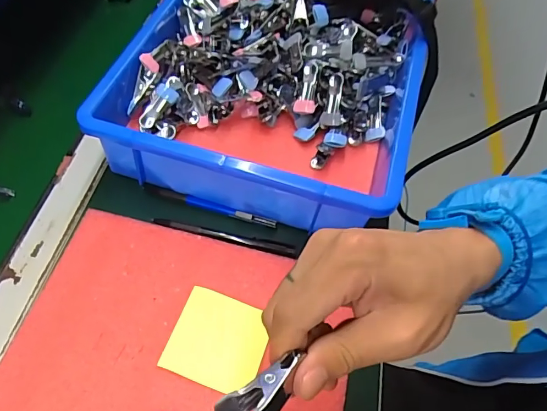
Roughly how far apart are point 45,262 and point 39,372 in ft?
0.354

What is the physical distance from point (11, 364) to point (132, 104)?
26.9 centimetres

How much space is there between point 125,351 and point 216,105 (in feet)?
0.909

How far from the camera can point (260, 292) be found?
37.1 centimetres

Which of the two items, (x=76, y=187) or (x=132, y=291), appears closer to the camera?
(x=132, y=291)

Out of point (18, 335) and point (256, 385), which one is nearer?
point (256, 385)

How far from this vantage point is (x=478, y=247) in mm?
254

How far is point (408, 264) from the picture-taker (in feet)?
0.701

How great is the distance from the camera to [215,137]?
1.556ft

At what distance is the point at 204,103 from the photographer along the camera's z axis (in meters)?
0.474

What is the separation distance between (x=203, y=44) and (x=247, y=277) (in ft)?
0.909

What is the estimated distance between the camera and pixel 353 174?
1.467ft

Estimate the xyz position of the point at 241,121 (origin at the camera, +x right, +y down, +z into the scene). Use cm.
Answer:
(-3.7, -9.2, 48.6)

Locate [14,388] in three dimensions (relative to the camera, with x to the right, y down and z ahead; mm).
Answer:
(-197, 139, 294)

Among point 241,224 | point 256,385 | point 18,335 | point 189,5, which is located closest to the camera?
point 256,385

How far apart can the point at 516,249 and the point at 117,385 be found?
0.286 meters

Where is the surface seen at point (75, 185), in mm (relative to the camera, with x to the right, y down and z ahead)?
(-205, -21, 426)

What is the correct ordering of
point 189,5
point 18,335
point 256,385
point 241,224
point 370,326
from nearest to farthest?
point 256,385
point 370,326
point 18,335
point 241,224
point 189,5

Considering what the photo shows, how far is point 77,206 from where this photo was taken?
41.2 centimetres

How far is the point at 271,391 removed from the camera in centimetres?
18.5

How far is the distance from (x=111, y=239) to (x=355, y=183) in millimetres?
243

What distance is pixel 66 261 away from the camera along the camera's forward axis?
1.193ft

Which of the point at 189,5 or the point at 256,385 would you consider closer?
the point at 256,385
